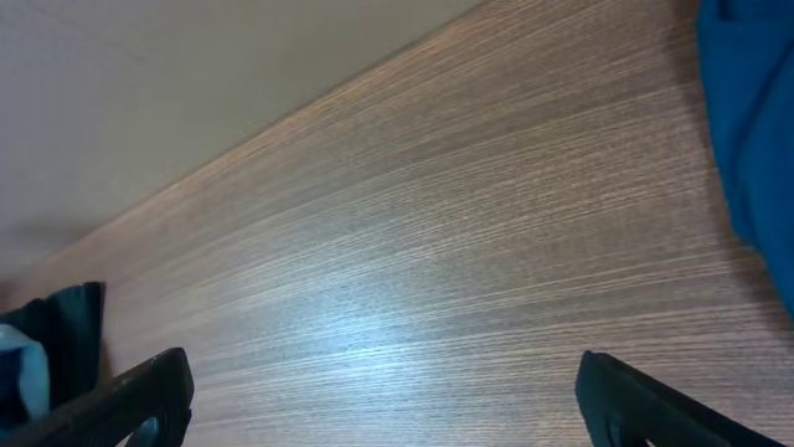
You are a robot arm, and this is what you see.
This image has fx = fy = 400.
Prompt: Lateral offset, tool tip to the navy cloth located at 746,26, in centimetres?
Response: 17.3 centimetres right, approximately.

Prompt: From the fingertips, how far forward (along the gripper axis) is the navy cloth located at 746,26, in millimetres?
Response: 148 millimetres more.

